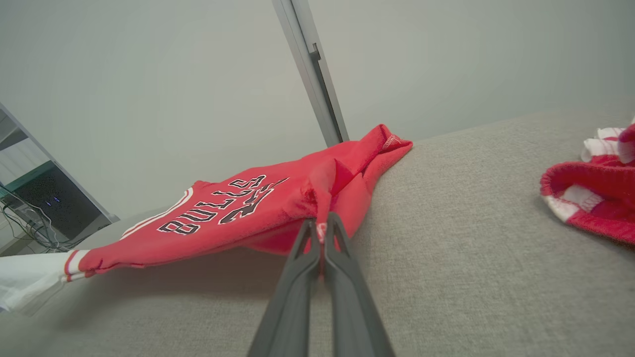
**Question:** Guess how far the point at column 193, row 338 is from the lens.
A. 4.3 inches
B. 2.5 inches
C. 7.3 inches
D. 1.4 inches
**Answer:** C

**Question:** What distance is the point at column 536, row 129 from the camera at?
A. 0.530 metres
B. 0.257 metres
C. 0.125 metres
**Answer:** B

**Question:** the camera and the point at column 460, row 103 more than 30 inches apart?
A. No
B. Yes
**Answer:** A

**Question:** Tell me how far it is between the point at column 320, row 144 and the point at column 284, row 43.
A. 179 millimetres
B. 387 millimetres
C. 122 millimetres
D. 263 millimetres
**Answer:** D

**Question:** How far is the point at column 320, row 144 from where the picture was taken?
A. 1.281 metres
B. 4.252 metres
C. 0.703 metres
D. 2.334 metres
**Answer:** C

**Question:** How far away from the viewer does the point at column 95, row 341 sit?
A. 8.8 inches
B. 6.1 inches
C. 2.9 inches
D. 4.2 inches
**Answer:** A

